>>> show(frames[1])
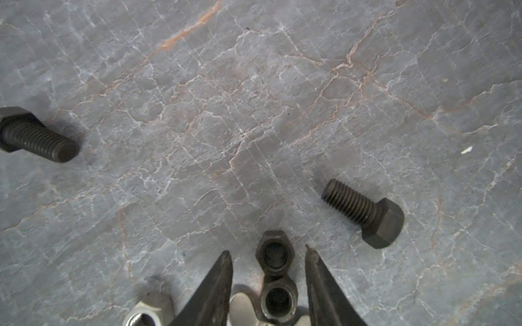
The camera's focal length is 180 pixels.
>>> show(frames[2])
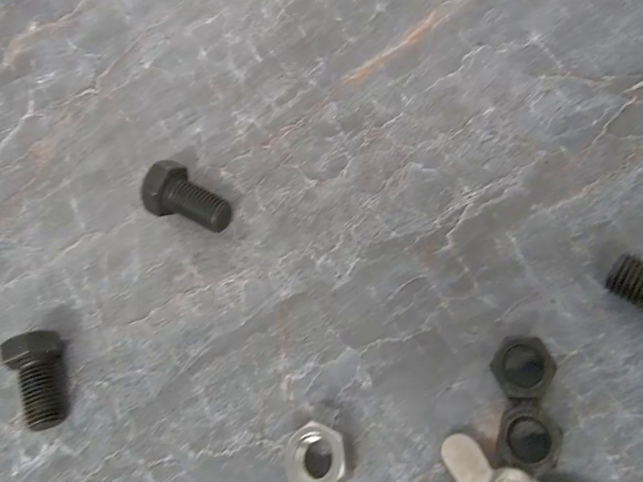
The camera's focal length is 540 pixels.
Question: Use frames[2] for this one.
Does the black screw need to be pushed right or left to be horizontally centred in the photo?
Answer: Right

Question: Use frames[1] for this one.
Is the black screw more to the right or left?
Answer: Right

